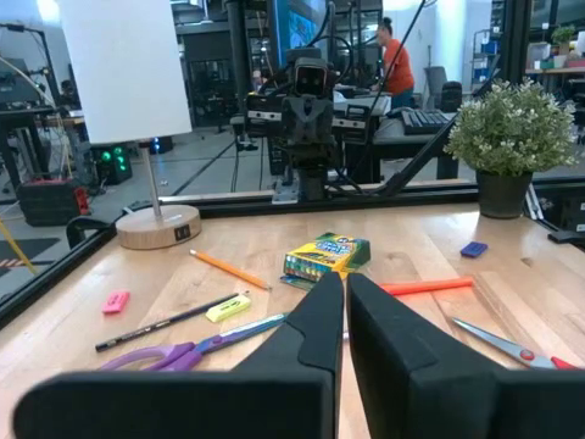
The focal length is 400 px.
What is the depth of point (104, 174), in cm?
457.1
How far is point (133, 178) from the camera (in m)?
4.782
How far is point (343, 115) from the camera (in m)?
0.598
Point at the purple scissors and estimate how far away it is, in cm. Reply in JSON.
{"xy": [182, 355], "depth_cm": 36.6}
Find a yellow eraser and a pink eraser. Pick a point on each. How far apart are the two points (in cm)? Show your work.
Yellow eraser: pixel (228, 309), depth ≈ 44.3 cm
Pink eraser: pixel (117, 299), depth ≈ 47.5 cm
Offset in the image plane ≈ 14.1 cm
Depth offset = 47.5 − 44.3 = 3.2 cm
Straight-line distance = √(offset in the image plane² + depth offset²) = √(14.1² + 3.2²) = 14.5 cm
